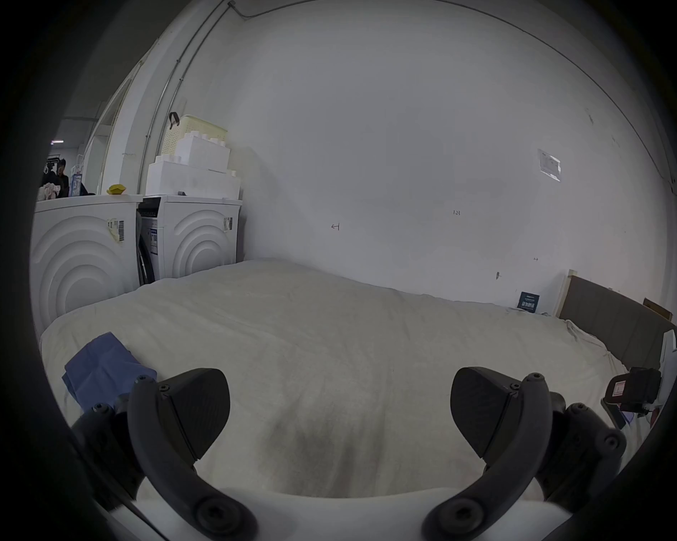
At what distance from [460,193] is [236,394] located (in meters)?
1.22

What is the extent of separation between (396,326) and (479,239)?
76.6cm

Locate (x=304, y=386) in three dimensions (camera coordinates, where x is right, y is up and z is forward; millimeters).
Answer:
(-62, -210, 326)

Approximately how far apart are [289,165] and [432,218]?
0.88 m

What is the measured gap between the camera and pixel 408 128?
902 millimetres

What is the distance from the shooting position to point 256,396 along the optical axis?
0.920 feet

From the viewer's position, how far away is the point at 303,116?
3.348 ft

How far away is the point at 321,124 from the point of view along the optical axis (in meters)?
1.01

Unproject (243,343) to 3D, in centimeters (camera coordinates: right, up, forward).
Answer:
(-21.2, -16.2, 40.3)

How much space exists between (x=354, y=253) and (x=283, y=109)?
1.07 m

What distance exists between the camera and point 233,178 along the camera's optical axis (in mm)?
1062

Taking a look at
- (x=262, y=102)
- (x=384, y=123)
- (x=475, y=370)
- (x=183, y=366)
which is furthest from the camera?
(x=262, y=102)

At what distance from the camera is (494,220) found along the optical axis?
0.89 metres

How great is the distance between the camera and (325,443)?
0.727 feet

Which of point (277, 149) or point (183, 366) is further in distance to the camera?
point (277, 149)

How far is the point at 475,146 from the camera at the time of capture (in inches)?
32.55

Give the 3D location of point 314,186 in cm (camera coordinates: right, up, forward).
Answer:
(-13.8, 48.2, 110.4)

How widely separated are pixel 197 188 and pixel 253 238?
52.0cm

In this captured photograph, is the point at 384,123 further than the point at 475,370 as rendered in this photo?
Yes

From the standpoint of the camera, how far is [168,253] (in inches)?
27.05

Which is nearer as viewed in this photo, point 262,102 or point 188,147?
point 188,147

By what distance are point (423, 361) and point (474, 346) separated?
222mm

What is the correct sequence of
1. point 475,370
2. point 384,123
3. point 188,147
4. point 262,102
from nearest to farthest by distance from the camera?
point 475,370 < point 188,147 < point 384,123 < point 262,102
